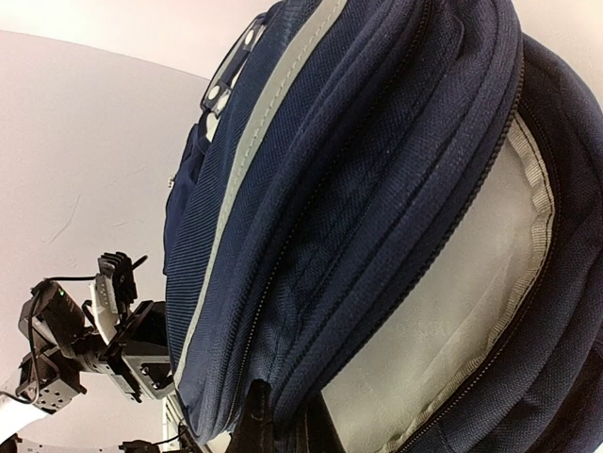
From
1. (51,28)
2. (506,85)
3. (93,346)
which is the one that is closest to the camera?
(506,85)

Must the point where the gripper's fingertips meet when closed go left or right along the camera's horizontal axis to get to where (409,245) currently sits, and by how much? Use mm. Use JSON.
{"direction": "right", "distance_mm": 24}

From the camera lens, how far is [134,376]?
26.1 centimetres

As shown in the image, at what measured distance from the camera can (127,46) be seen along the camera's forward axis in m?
0.549

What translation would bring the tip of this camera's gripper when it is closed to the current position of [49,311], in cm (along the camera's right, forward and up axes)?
(-25.2, 16.4, -3.5)

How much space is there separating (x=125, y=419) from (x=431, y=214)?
2.602ft

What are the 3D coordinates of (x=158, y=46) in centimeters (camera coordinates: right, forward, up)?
(-27.9, 55.8, 37.0)

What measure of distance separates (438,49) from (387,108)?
0.080 ft

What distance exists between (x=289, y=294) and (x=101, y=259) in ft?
0.794

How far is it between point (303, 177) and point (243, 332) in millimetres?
50

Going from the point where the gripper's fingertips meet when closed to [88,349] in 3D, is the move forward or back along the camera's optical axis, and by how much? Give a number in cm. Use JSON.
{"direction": "forward", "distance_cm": 18.8}

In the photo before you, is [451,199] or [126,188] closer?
[451,199]

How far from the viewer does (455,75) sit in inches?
2.88

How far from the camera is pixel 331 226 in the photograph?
0.278 ft

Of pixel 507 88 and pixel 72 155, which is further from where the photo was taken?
pixel 72 155

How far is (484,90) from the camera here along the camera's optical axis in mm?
68

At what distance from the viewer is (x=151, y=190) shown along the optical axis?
639mm

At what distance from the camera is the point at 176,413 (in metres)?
0.609

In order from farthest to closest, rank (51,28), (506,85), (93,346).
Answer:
1. (51,28)
2. (93,346)
3. (506,85)

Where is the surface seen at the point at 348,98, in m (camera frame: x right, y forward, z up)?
(0.014, 0.078, 0.033)

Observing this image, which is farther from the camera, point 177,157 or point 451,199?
point 177,157

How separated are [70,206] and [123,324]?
41.0 cm

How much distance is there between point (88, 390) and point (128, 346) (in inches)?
18.58

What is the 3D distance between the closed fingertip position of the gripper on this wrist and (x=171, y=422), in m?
0.735

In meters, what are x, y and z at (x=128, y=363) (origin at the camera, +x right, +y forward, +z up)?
(-0.151, 0.251, -0.124)

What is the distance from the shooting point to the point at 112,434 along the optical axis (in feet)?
1.834

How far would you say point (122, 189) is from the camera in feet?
1.986
